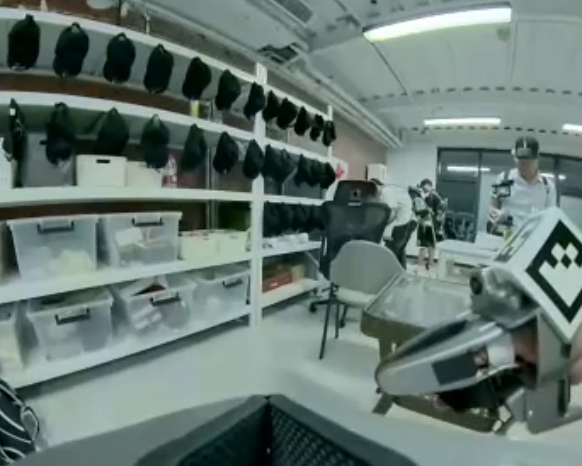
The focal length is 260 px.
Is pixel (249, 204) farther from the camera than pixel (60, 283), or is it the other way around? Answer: pixel (249, 204)
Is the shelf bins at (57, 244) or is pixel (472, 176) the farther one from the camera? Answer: pixel (472, 176)
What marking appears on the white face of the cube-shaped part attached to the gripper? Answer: It bears a black-and-white square marker pattern.
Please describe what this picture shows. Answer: The picture shows an indoor workspace with white shelving that holds rows of black caps and storage containers, alongside chairs, a table, several people in the background and a gripper in the foreground.
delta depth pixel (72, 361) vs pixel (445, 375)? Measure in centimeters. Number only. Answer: 76.6
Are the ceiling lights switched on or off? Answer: The ceiling lights are switched on.
